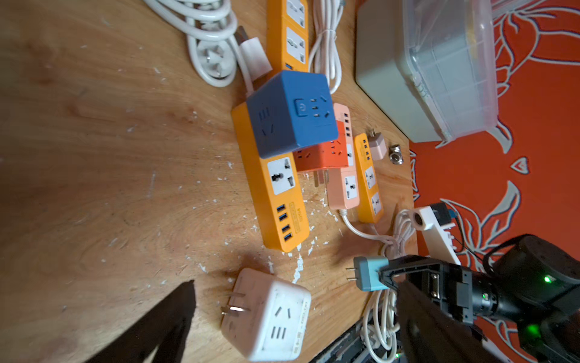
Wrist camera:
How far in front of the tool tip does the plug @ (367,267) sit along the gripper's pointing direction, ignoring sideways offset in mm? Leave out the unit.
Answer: 149
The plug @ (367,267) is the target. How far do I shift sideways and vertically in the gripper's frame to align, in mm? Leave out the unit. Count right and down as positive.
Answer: +111, +162
